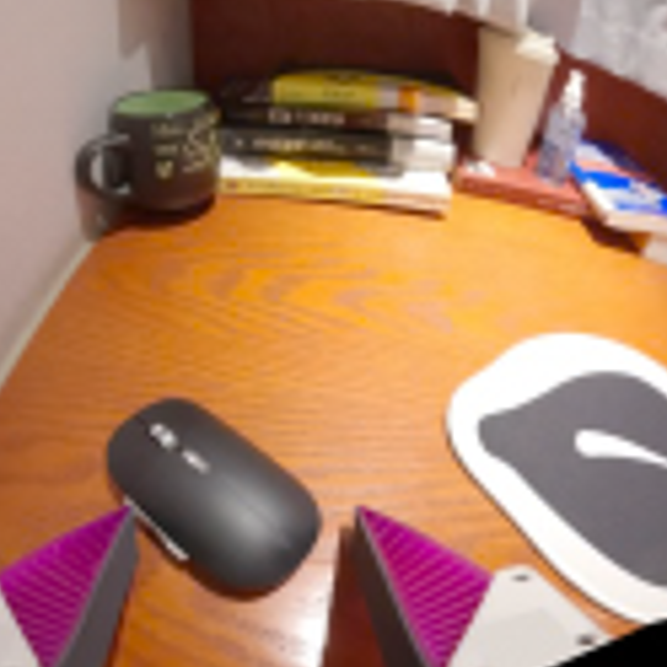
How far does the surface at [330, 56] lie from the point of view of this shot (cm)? Approx. 51.6cm.
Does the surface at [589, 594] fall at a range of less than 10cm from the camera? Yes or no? No.
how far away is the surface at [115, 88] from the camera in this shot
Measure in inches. Approx. 13.2in.
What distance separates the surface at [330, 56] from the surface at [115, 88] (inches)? Approx. 11.5in.
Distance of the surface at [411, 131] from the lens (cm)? Approx. 42.0cm.
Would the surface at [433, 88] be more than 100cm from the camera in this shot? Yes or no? No.
